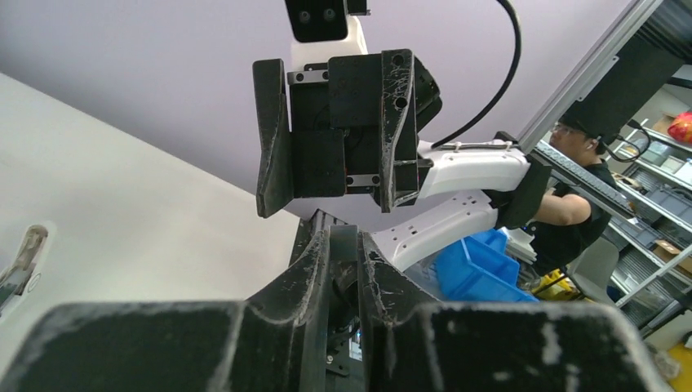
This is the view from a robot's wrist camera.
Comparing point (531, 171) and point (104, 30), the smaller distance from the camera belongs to point (531, 171).
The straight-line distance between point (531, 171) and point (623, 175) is 4.569 metres.
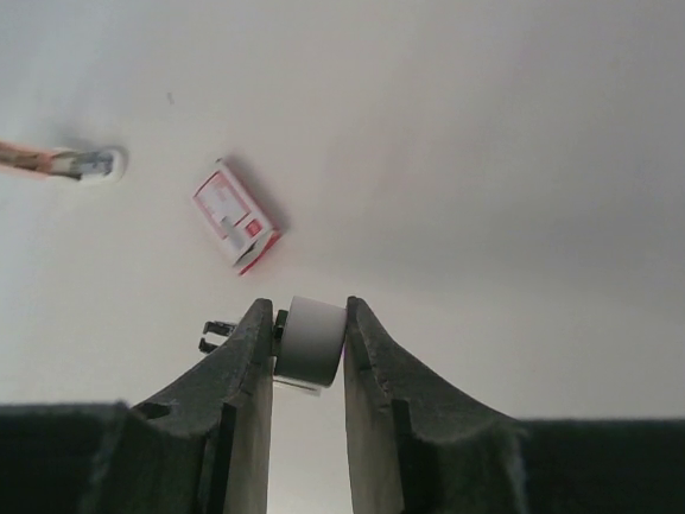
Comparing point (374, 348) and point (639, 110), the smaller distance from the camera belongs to point (374, 348).
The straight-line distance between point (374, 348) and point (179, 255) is 0.286 metres.
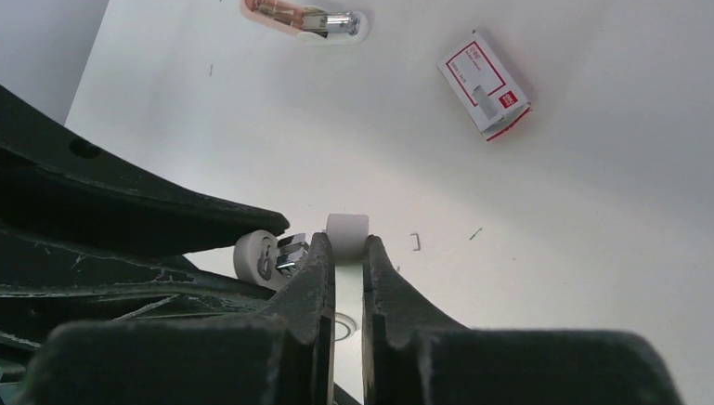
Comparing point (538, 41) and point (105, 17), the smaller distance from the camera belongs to point (538, 41).
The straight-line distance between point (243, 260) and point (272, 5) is 0.280 metres.
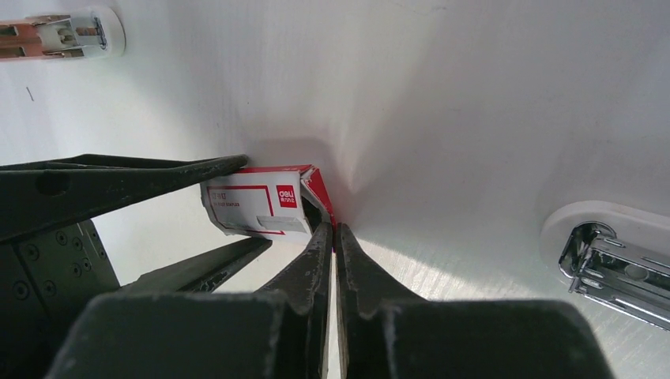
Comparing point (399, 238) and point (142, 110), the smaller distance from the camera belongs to point (399, 238).
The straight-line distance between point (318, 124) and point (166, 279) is 0.095 metres.
